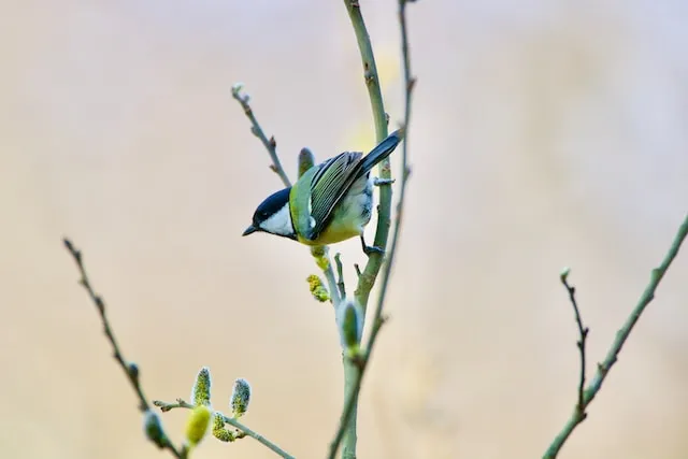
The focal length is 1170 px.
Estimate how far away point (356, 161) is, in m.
0.812
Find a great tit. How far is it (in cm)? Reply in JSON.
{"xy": [326, 200], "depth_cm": 81.7}
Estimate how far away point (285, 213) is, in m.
0.827
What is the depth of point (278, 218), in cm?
82.5
